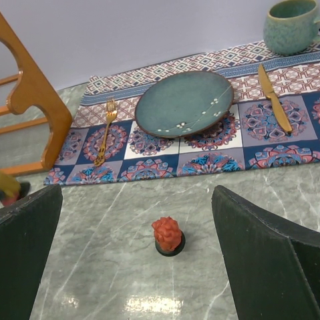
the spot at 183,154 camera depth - 50.1cm
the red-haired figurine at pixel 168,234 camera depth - 35.4cm
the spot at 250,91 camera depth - 55.7cm
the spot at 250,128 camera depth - 49.4cm
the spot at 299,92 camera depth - 51.6cm
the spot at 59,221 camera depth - 48.8cm
